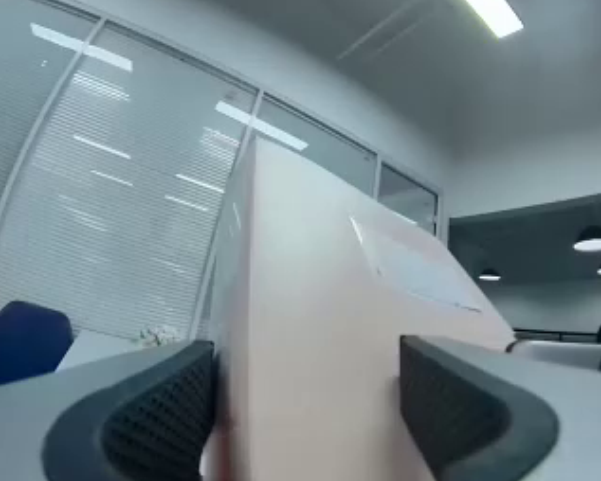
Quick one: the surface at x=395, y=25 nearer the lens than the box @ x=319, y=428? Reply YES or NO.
NO

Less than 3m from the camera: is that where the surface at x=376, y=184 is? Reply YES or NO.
YES

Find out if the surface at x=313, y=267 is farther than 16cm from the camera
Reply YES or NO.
NO

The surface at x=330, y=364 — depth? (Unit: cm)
~9.9cm

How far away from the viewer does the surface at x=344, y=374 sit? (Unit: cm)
~9.9cm

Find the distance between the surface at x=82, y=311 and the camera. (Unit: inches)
~45.2in

